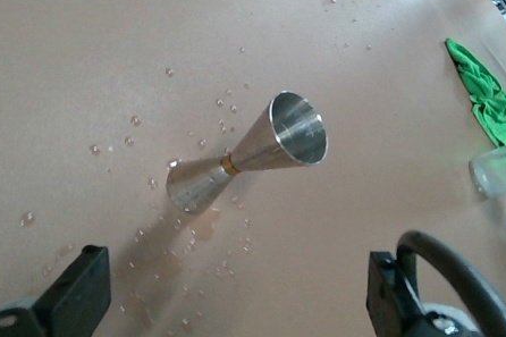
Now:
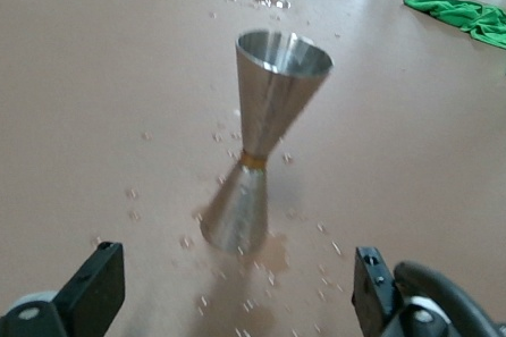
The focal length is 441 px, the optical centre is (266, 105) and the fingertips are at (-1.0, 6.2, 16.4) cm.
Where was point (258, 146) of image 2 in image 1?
[239, 162]
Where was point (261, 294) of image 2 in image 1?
[180, 248]
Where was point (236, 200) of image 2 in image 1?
[202, 180]
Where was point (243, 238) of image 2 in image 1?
[191, 203]
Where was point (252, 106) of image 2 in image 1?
[253, 147]
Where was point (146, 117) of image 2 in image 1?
[178, 52]
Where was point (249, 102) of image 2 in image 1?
[251, 141]
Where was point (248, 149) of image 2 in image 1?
[232, 158]
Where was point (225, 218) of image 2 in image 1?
[187, 184]
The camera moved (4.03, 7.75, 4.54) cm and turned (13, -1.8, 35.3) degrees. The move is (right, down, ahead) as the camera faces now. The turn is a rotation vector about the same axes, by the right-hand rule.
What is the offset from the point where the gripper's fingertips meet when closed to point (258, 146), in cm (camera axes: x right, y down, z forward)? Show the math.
Match in image 1: (239, 162)
Lens distortion: small
Corrected for the turn = (239, 162) rotated by (-13, 1.8, -35.3) degrees = (322, 263)
Parallax in y = 263 - 146 = 117 px
Pixels from centre = 263 - 105 = 158 px
Depth = (focal length · move down - pixels from centre · move ahead) / parallax = (441 · 7.75 - 158 · 4.54) / 117 = (3417.75 - 717.32) / 117 = 2700.43 / 117 = 23.1 cm
Right of the camera = (x - centre x) · depth / focal length = (258 - 266) · 23.1 / 441 = -0.4 cm
Down from the camera = (y - centre y) · depth / focal length = (146 - 105) · 23.1 / 441 = 2.1 cm
From the fingertips = (right, down, depth) - fingertips = (-0.4, 2.1, 23.1) - (-1.0, 6.2, 16.4) = (0.6, -4.1, 6.7) cm
Would closing now pinch that exact spot? no
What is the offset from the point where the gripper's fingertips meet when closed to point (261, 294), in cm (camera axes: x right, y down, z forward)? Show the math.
Match in image 1: (180, 248)
Lens distortion: small
Corrected for the turn = (180, 248) rotated by (-13, 1.8, -35.3) degrees = (326, 386)
Parallax in y = 386 - 294 = 92 px
Pixels from centre = 386 - 105 = 281 px
Depth = (focal length · move down - pixels from centre · move ahead) / parallax = (441 · 7.75 - 281 · 4.54) / 92 = (3417.75 - 1275.74) / 92 = 2142.01 / 92 = 23.3 cm
Right of the camera = (x - centre x) · depth / focal length = (261 - 266) · 23.3 / 441 = -0.3 cm
Down from the camera = (y - centre y) · depth / focal length = (294 - 105) · 23.3 / 441 = 10.0 cm
From the fingertips = (right, down, depth) - fingertips = (-0.3, 10.0, 23.3) - (-1.0, 6.2, 16.4) = (0.7, 3.8, 6.9) cm
Would closing now pinch that exact spot? no
